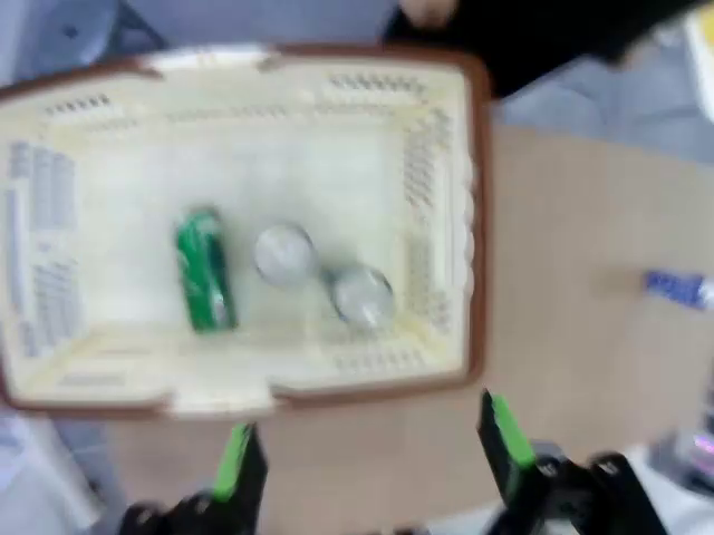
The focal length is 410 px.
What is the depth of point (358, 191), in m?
0.449
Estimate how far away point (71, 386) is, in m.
0.272
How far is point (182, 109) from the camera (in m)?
0.322
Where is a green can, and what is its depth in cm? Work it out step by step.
Location: (203, 271)
Edge pixels: (181, 274), (227, 267)
Span in the image = sqrt((227 - 181)^2 + (274 - 267)^2) = 47 px
Physical span: about 4.7 cm
Distance from the camera = focal length * physical span / span in the image = 410 * 4.7 / 47 = 41.0 cm
